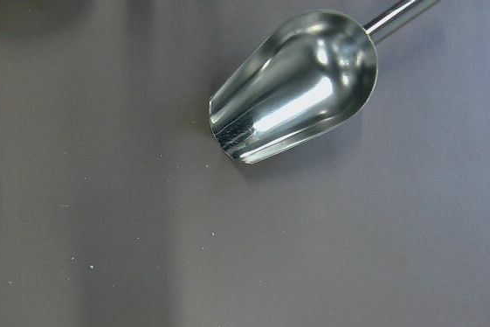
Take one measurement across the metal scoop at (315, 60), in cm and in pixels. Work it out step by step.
Physical size ≈ 9.5 cm
Opposite edges: (280, 25), (361, 106)
Size in the image = sqrt((361 - 280)^2 + (106 - 25)^2) = 115 px
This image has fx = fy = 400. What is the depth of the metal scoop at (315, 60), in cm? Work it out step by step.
Distance from the camera = focal length * physical size / size in the image = 400 * 9.5 / 115 = 33.0 cm
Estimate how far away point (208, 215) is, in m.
0.375
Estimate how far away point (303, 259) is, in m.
0.371
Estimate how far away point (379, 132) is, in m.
0.369
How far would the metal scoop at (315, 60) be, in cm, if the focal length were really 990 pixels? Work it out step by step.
Distance from the camera = focal length * physical size / size in the image = 990 * 9.5 / 115 = 81.8 cm
